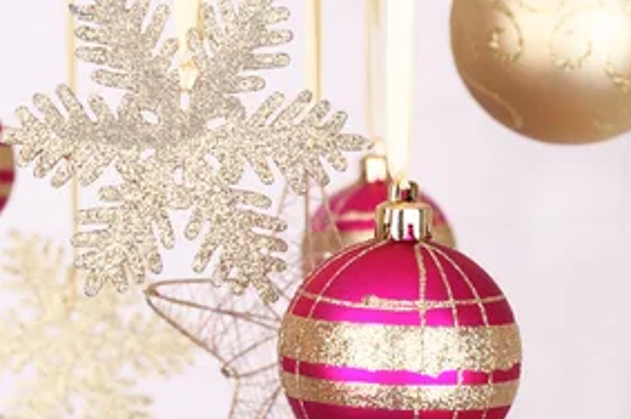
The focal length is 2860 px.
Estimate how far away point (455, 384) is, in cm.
69.9
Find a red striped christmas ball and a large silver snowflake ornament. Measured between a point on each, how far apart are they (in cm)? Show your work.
Red striped christmas ball: at (400, 357), depth ≈ 69.7 cm
Large silver snowflake ornament: at (179, 137), depth ≈ 73.7 cm
Difference across the image ≈ 7.6 cm
Depth difference = 73.7 - 69.7 = 4.0 cm
Distance = √(difference across the image² + depth difference²) = √(7.6² + 4.0²) = 8.6 cm
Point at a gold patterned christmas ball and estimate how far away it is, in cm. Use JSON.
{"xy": [571, 23], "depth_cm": 85.4}
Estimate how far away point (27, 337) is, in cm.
96.4
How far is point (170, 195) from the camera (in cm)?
73.4
